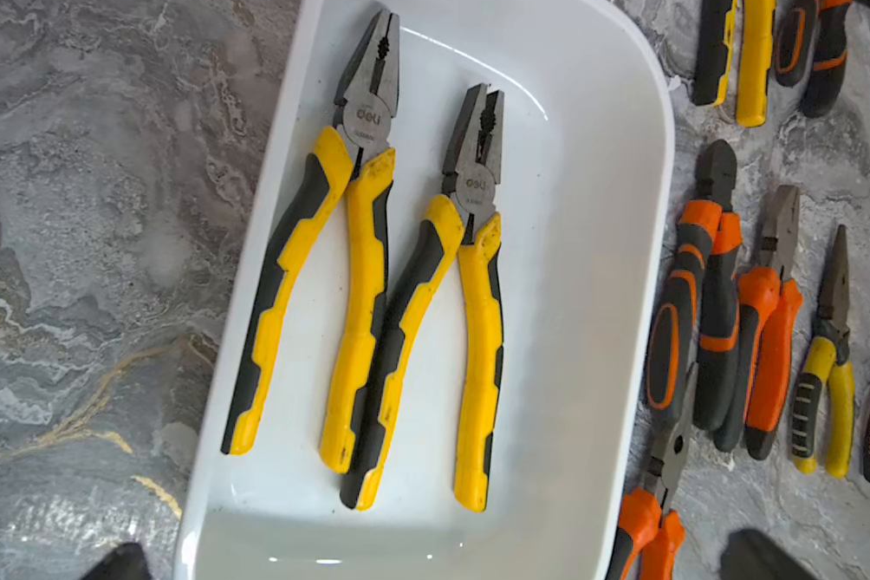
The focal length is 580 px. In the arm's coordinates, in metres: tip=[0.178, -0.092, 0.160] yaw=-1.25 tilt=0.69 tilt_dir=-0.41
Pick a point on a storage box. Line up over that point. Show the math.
Storage box: at (638, 199)
Where the gripper would land: (263, 386)
Offset right in the image ≈ 0.150 m
Offset up in the image ≈ 0.065 m
Image right, in the arm's axes = (cos(yaw), sin(yaw)) = (cos(-1.25), sin(-1.25)) = (0.315, -0.949)
Image up, in the arm's axes = (-sin(yaw), cos(yaw)) = (0.949, 0.315)
Move = offset right · image right + offset up · image up = 0.150 · (0.315, -0.949) + 0.065 · (0.949, 0.315) = (0.109, -0.122) m
New position = tip + move = (0.178, -0.092) + (0.109, -0.122) = (0.287, -0.214) m
Length of the move = √(0.109² + (-0.122)²) = 0.164 m
Lined up before the move (within 0.02 m)? 0.164 ≥ 0.02, so no
